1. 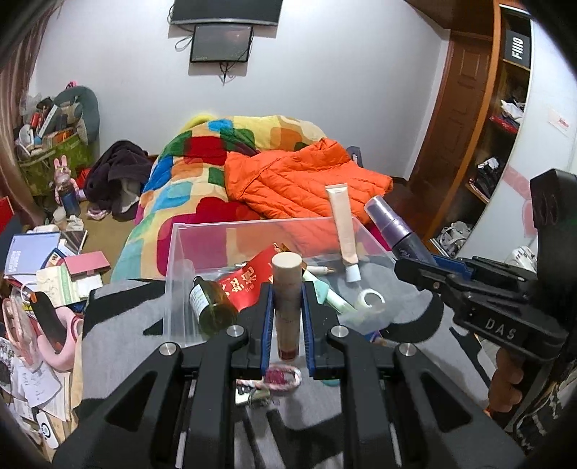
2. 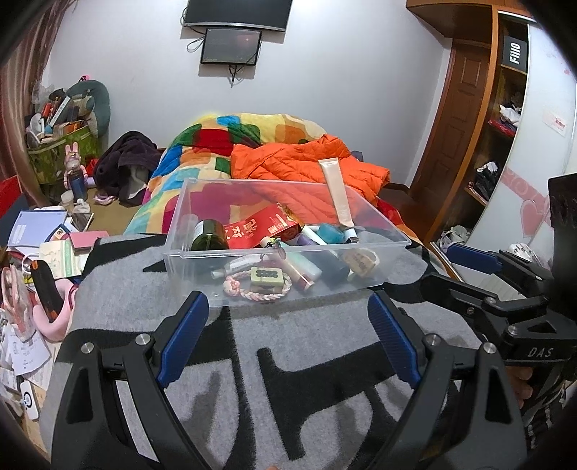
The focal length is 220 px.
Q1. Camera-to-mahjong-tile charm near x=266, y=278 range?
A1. 19.5 centimetres

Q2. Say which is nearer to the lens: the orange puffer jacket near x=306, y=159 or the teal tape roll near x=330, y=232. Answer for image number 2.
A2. the teal tape roll

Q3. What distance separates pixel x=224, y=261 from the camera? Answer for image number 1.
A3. 29.3 centimetres

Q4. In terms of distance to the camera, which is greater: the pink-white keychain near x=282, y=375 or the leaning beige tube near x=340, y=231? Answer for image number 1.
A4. the leaning beige tube

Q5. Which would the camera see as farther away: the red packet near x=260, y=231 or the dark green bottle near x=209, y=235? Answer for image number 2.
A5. the red packet

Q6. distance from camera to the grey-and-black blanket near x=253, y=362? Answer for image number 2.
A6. 16.3 centimetres

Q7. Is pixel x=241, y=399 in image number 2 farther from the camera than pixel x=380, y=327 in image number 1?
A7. no

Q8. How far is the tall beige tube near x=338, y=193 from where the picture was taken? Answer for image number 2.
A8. 33.3 centimetres

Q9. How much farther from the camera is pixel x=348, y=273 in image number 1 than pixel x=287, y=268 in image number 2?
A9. 10.8 centimetres

